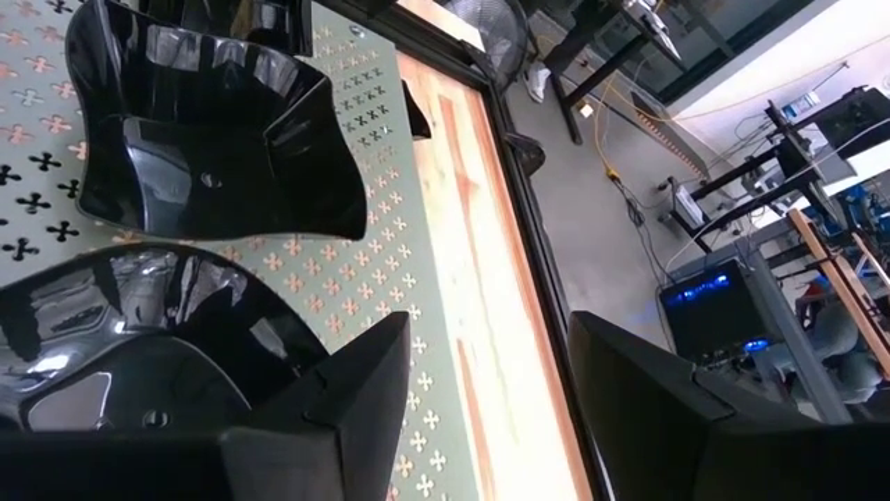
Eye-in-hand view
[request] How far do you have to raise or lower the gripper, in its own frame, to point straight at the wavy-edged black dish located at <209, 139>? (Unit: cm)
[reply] 3.5 cm up
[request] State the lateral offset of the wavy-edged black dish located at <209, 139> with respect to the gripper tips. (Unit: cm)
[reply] 10.8 cm to the left
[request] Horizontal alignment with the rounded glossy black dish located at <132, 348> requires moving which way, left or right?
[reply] left
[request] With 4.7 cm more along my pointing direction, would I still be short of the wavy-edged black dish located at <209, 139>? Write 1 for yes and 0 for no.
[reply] 1
